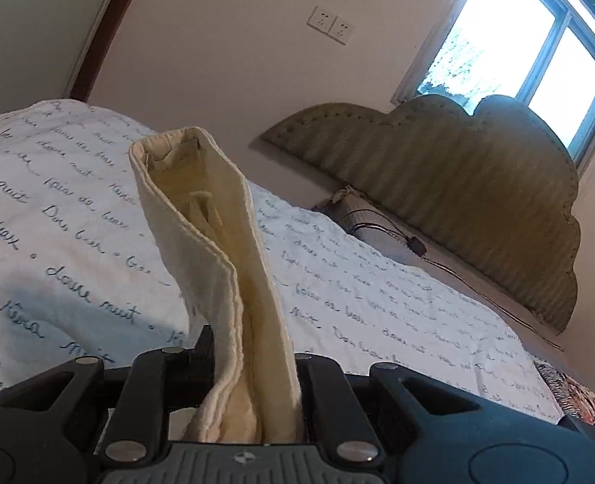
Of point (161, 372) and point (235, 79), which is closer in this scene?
point (161, 372)

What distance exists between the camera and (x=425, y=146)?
1576 millimetres

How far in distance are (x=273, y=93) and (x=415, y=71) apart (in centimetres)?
61.2

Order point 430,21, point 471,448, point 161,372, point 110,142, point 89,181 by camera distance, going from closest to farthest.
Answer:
point 471,448, point 161,372, point 89,181, point 110,142, point 430,21

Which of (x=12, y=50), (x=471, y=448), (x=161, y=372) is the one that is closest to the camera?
(x=471, y=448)

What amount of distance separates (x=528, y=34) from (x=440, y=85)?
614 mm

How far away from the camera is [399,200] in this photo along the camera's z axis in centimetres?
166.7

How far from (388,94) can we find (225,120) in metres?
0.682

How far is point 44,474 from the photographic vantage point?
1.76 inches

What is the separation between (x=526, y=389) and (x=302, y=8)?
147.9cm

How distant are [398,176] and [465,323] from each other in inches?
35.70

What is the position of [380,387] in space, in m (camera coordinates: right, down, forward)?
(0.020, 0.034, 0.088)

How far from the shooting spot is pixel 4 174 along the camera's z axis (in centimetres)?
34.7

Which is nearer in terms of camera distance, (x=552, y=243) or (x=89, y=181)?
(x=89, y=181)

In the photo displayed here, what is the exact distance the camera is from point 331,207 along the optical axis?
1520 mm

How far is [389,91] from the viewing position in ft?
5.008

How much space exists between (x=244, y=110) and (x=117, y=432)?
1569 millimetres

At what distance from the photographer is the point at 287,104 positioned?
1.516 metres

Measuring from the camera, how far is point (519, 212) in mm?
1740

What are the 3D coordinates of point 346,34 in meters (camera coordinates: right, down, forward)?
(0.222, -0.827, 1.424)

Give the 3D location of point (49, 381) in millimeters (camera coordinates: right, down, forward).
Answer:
(-56, 33, 74)

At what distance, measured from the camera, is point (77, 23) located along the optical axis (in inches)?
43.82

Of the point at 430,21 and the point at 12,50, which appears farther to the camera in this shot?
the point at 430,21
